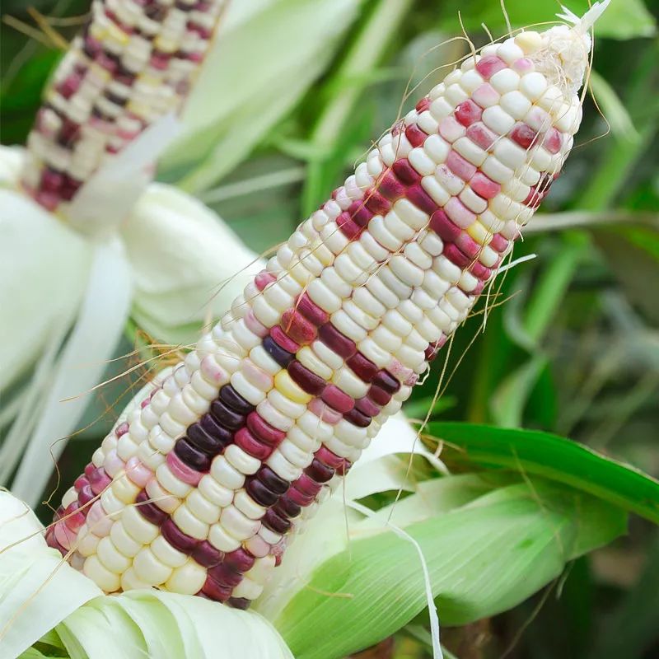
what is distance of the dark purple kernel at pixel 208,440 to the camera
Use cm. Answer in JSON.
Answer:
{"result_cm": 26.2}
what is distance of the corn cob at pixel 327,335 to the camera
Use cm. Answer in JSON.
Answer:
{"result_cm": 25.7}
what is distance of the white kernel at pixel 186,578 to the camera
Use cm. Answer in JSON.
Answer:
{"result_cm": 26.6}
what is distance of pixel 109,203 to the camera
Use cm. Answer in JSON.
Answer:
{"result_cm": 39.8}
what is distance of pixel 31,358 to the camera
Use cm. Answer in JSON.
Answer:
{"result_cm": 37.9}
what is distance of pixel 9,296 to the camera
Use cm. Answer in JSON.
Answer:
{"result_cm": 36.7}
